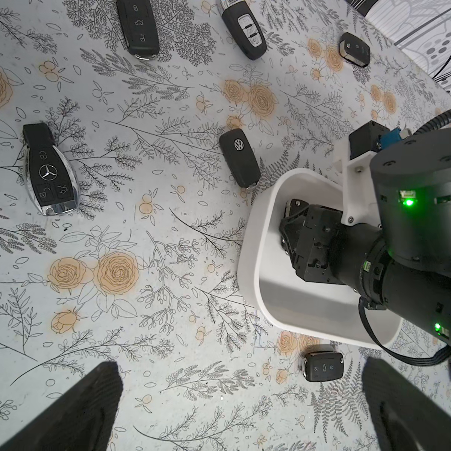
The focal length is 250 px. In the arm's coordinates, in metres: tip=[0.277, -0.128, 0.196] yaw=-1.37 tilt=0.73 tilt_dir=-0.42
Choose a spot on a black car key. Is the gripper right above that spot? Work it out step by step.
Black car key: pixel (136, 17)
Spot straight below the gripper: (152, 298)
Offset right in the image ~ -0.028 m
Offset up in the image ~ 0.263 m
Image right, in the arm's axes = (cos(yaw), sin(yaw)) = (cos(-1.37), sin(-1.37)) = (0.199, -0.980)
Image up, in the arm's axes = (-sin(yaw), cos(yaw)) = (0.980, 0.199)
Move = offset right * image right + offset up * image up = -0.028 * (0.199, -0.980) + 0.263 * (0.980, 0.199) = (0.252, 0.080) m
New position = tip + move = (0.277, -0.128) + (0.252, 0.080) = (0.529, -0.048) m
Distance to move = sqrt(0.252**2 + 0.080**2) = 0.264 m
Lined up (within 0.02 m)? 0.264 >= 0.02, so no
